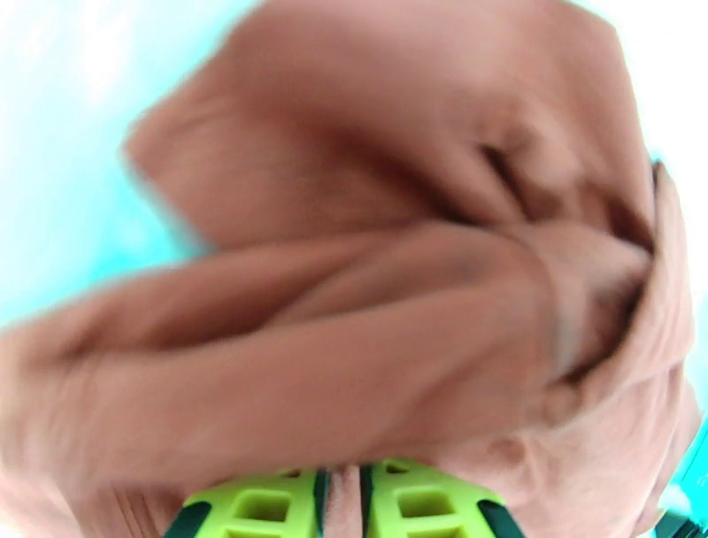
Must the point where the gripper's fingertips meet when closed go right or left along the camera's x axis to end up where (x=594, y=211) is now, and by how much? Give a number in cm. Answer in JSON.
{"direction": "right", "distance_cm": 6.2}

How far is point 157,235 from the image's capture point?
0.234 ft

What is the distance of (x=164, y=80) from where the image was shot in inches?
2.57

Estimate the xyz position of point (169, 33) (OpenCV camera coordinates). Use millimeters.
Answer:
(-40, -56, 63)

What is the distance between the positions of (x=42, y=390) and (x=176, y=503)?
0.046 m

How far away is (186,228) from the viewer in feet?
0.238

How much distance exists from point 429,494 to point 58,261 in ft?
0.318

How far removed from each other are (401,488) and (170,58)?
0.105 meters

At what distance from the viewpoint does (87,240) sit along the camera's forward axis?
67mm

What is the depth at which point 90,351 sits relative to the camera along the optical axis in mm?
70

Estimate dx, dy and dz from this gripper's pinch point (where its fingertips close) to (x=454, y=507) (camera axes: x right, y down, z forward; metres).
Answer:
(0.019, -0.004, -0.032)

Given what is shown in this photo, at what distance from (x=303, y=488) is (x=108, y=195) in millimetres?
75

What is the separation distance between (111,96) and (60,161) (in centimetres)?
1.9

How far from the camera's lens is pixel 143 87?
0.064m

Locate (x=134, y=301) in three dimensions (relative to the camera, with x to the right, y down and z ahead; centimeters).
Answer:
(-4.5, 0.5, 7.1)

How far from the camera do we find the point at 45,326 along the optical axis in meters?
0.064

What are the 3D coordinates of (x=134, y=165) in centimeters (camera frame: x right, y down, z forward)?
(-4.5, -2.4, 6.7)

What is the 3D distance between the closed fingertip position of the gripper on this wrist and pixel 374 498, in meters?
0.027

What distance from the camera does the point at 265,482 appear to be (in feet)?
0.226

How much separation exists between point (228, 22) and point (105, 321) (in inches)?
2.89

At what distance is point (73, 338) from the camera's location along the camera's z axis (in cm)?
6.7
